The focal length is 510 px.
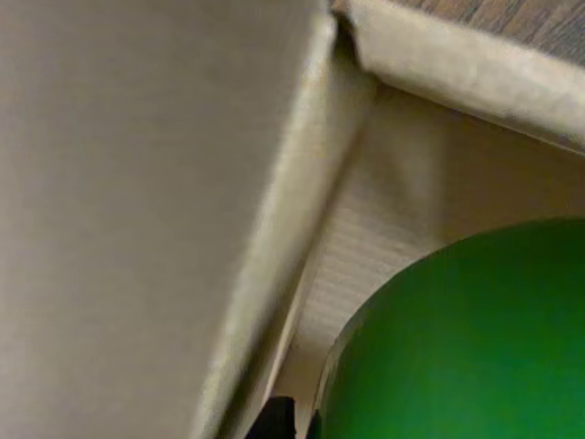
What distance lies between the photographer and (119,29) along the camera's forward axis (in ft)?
0.478

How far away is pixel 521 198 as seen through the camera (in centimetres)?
13.3

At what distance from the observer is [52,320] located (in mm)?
178

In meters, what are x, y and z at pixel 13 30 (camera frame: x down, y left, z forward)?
(-0.053, 0.079, 0.152)

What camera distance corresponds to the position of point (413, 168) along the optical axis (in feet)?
0.455

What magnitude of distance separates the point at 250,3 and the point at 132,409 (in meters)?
0.139

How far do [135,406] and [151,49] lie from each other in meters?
0.119

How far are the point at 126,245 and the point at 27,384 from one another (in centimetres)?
7.1

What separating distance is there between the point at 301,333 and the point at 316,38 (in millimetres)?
86

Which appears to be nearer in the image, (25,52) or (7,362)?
(25,52)

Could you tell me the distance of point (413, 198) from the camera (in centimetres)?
14.0

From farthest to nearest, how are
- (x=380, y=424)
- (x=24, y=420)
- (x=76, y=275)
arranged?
(x=24, y=420), (x=76, y=275), (x=380, y=424)

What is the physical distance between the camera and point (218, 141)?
14.8 centimetres

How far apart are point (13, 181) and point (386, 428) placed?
149 mm

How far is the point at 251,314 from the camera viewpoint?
0.162 meters

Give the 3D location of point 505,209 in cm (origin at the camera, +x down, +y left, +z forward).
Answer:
(-0.3, -5.8, 13.5)

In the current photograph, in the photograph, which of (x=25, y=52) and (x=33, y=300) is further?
(x=33, y=300)

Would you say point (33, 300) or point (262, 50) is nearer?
point (262, 50)

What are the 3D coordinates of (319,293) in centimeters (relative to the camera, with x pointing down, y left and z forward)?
(2.2, -0.8, 15.2)

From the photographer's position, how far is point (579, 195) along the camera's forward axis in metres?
0.129

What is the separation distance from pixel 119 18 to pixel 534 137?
11.6 cm

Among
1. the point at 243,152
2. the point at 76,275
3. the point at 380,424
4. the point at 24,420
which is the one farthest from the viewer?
the point at 24,420

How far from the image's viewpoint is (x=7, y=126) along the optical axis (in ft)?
0.528
